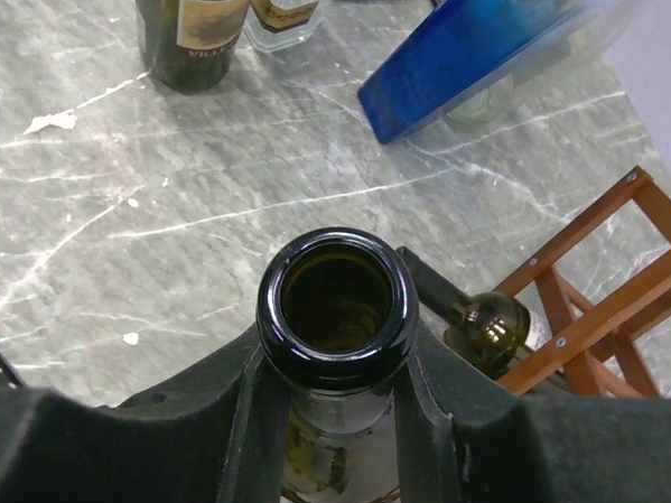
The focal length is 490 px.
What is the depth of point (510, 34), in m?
0.295
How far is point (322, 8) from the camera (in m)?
0.401
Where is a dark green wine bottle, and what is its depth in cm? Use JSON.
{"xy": [192, 11], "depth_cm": 28.8}
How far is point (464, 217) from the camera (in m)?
0.507
